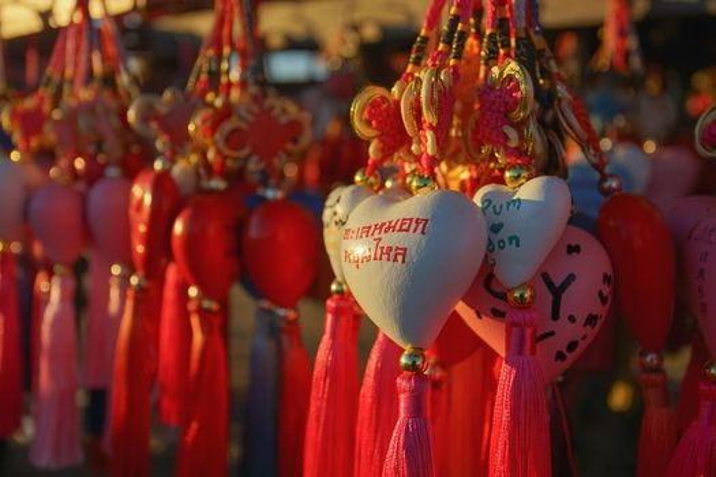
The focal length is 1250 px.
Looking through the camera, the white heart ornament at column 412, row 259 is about 40.7 cm away.
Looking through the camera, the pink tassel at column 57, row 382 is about 61.7 cm away.
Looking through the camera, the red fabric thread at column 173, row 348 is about 57.8 cm away.
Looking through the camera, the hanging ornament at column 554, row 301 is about 42.7 cm away.
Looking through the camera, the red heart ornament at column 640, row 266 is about 44.2 cm away.
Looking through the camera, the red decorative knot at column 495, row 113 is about 43.2 cm away.
